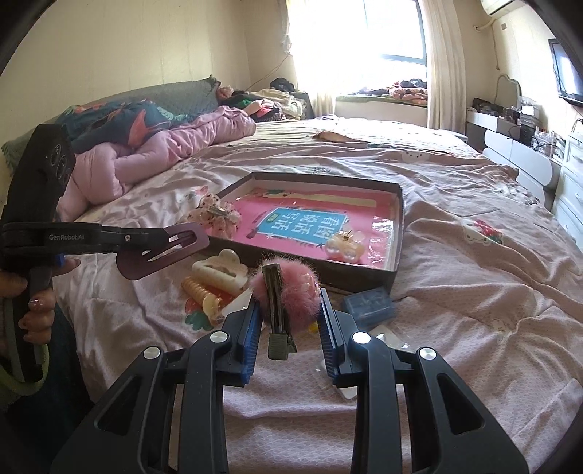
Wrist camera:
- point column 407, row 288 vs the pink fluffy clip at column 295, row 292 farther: point column 407, row 288
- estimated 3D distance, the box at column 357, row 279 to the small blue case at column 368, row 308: 3 cm
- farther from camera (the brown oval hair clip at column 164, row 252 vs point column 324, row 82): point column 324, row 82
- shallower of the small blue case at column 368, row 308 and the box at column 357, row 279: the small blue case
